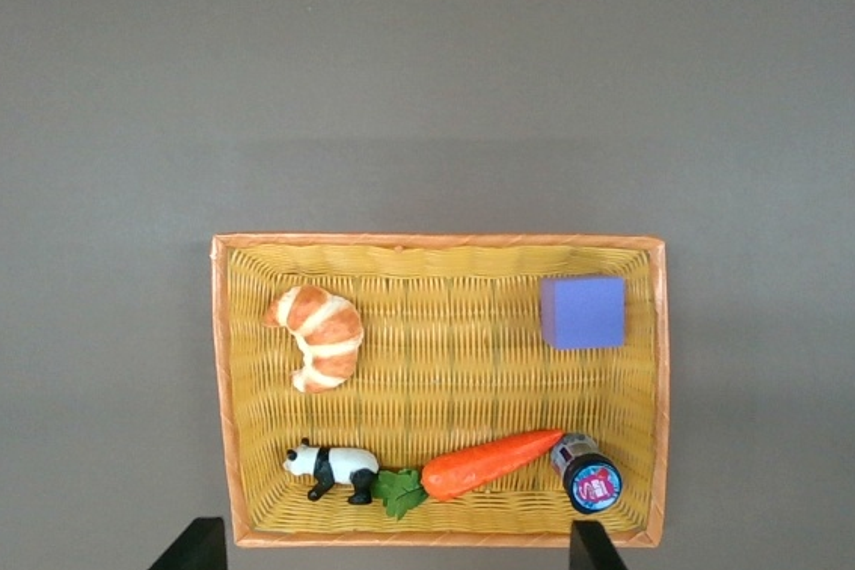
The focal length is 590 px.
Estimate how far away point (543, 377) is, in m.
0.572
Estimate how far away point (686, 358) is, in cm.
57.9
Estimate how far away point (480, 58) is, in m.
0.544
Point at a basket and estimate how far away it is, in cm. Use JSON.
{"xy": [457, 371], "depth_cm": 57.3}
